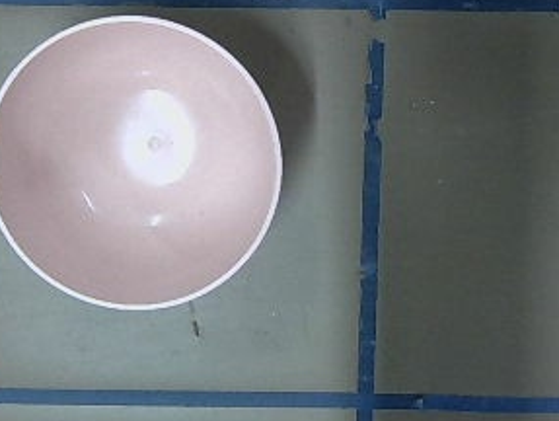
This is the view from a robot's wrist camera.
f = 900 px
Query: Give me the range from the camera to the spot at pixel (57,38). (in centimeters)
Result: about 43.7 centimeters
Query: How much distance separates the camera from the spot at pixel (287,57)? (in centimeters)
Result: about 50.6 centimeters
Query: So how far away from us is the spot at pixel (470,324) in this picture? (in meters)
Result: about 0.541 meters
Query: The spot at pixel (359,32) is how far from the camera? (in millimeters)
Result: about 502 millimeters
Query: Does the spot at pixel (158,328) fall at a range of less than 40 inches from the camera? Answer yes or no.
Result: yes
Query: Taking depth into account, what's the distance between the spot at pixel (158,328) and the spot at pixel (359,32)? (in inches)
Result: about 8.3 inches
